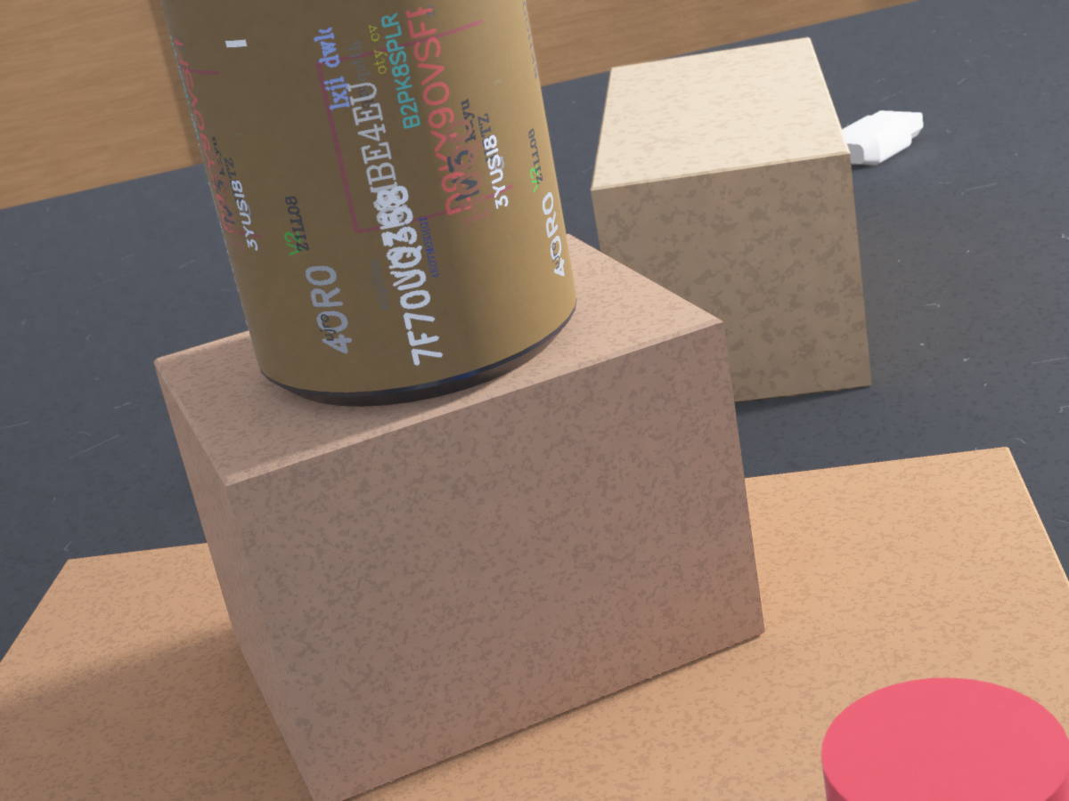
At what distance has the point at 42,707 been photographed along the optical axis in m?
0.362

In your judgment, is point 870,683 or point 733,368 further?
point 733,368

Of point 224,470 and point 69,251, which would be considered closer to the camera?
point 224,470

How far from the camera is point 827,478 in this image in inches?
15.59

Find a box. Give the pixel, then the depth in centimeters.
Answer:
(740, 209), 51.9 centimeters

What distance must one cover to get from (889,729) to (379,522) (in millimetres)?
120

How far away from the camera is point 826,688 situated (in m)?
0.317

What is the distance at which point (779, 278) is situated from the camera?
0.528m

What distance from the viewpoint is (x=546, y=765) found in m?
0.310

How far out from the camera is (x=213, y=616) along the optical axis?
1.269ft

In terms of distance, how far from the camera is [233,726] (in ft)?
1.121

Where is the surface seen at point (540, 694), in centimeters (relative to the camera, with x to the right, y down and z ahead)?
(0.1, 6.0, 32.0)

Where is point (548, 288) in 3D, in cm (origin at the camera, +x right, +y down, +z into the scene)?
(0.3, -2.1, 30.1)

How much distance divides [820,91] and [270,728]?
0.345 metres

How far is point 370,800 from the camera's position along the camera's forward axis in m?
0.310

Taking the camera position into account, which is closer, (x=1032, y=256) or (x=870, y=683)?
(x=870, y=683)

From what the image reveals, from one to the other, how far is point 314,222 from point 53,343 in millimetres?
491

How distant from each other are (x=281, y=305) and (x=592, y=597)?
0.086 meters
